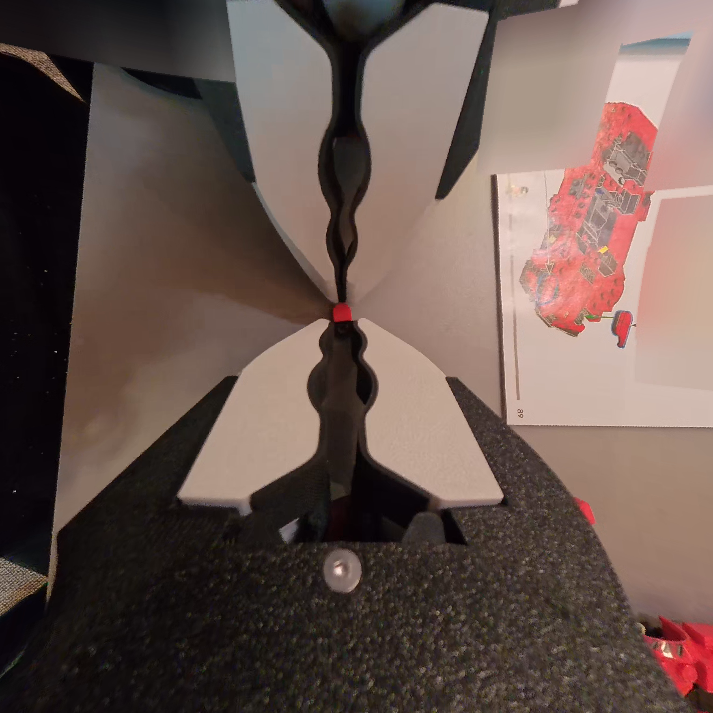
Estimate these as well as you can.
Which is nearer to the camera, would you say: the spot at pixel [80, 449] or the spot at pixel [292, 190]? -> the spot at pixel [292, 190]
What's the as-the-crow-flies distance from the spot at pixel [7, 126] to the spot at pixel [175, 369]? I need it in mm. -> 151 mm
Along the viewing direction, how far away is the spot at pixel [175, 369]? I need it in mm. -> 144 mm
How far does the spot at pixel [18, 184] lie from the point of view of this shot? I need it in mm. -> 151 mm
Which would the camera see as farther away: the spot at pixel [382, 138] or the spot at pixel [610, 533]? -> the spot at pixel [610, 533]
